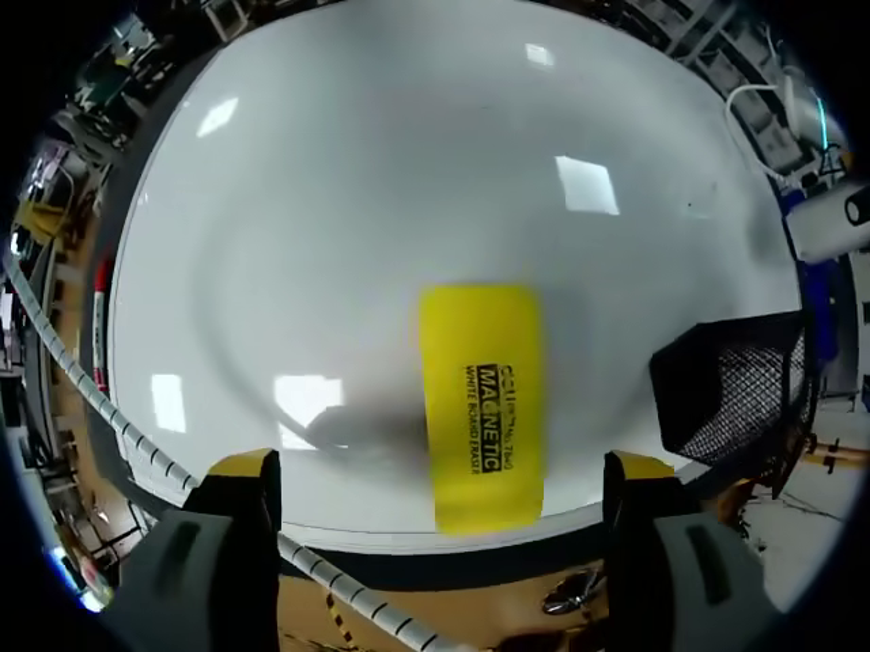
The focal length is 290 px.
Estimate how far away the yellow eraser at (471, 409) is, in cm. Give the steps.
Actual size ≈ 4.7 cm
Endpoints: (425, 412), (542, 405)
Size in the image = √((542 − 425)² + (412 − 405)²) = 117 px
Depth = focal length × actual size / size in the image = 290 × 4.7 / 117 = 11.6 cm
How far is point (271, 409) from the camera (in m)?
0.132
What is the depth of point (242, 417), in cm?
13.0
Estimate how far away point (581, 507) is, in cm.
13.5
